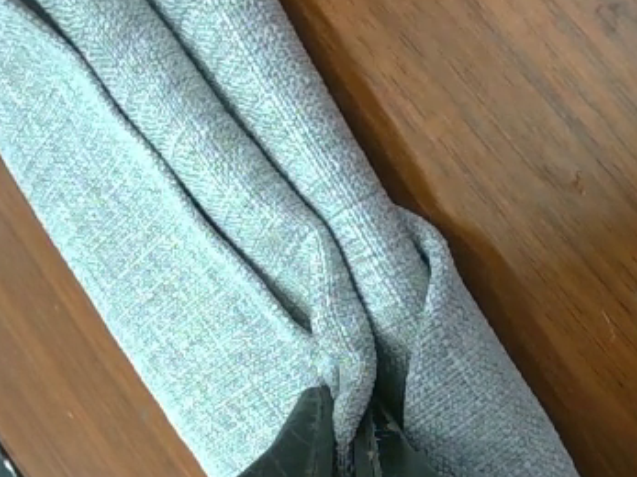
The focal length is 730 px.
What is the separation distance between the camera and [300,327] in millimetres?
143

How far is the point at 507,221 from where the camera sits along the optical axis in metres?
0.12

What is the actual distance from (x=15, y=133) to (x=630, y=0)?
0.14m

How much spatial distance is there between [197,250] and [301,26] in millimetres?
50

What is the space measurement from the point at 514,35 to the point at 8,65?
11.4 cm

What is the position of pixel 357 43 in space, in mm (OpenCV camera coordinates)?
(7, -33, 126)

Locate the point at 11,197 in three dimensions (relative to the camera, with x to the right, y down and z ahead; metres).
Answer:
(-0.096, -0.012, 0.233)

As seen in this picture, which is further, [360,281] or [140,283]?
[140,283]

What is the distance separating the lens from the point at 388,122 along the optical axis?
12.7cm

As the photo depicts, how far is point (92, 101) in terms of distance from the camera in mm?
153

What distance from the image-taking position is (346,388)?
4.93 inches

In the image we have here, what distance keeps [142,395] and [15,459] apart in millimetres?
141

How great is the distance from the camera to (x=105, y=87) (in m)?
0.15

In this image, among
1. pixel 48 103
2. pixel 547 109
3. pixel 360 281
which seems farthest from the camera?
pixel 48 103

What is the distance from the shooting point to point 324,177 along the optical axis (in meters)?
0.13

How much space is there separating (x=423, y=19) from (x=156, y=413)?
15.0 centimetres

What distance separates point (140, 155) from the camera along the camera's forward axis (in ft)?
0.49

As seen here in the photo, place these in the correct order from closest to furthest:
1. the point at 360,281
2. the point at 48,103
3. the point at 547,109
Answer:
the point at 547,109 < the point at 360,281 < the point at 48,103

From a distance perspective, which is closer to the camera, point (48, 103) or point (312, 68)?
point (312, 68)

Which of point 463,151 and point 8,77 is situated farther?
point 8,77

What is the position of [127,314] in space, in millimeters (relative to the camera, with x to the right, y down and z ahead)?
(-45, 18, 172)

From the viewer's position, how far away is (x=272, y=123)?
13.2cm
